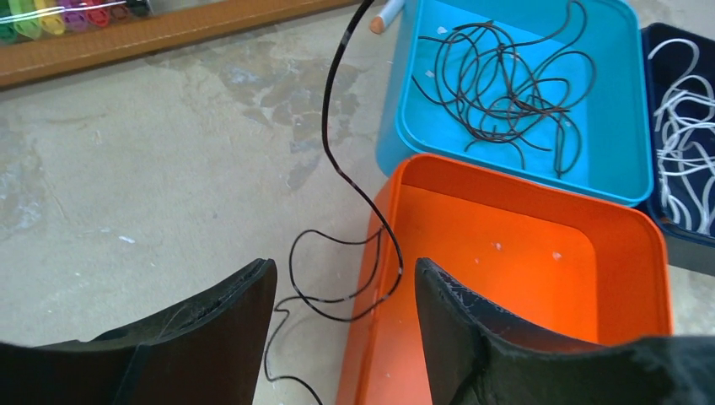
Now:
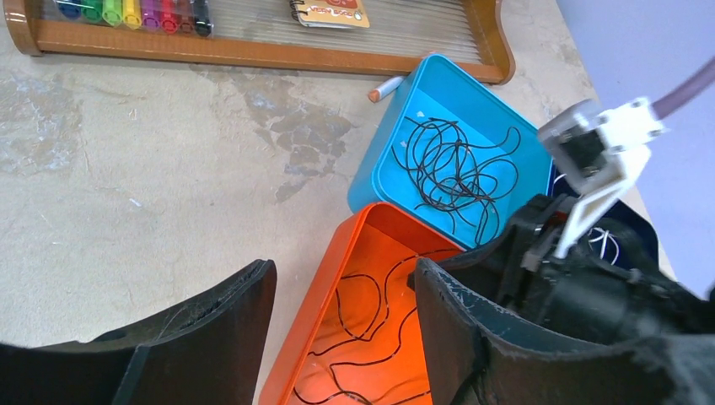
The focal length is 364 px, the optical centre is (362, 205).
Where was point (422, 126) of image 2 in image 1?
[446, 42]
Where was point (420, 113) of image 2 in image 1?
[440, 29]
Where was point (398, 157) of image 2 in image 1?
[427, 92]
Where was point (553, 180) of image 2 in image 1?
[647, 55]
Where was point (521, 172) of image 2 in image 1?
[598, 61]
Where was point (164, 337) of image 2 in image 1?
on the gripper
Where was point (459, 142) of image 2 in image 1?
[502, 46]
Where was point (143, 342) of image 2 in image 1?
on the gripper
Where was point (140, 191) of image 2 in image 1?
[128, 224]
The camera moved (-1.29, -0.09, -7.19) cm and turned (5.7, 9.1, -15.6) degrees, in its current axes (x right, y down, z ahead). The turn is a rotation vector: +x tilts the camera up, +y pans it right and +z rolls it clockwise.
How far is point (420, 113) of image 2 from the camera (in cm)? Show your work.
In image 1: (440, 29)
Lens distortion: small
Without the rotation = (440, 29) rotated by (-5.7, -9.1, 15.6) degrees = (416, 93)
Disparity in y = 93 − 113 = -20 px
Pixels from centre = 93 − 205 = -112 px
Depth = (focal length × move down − pixels from centre × move ahead) / disparity = (364 × (-0.09) − (-112) × (-7.19)) / (-20) = (-32.76 − 805.28) / (-20) = -838.04 / (-20) = 41.9 cm
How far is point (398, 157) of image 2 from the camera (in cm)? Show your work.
In image 1: (427, 92)
Lens distortion: small
Without the rotation = (427, 92) rotated by (-5.7, -9.1, 15.6) degrees = (390, 145)
Disparity in y = 145 − 157 = -12 px
Pixels from centre = 145 − 205 = -60 px
Depth = (focal length × move down − pixels from centre × move ahead) / disparity = (364 × (-0.09) − (-60) × (-7.19)) / (-12) = (-32.76 − 431.4) / (-12) = -464.16 / (-12) = 38.7 cm
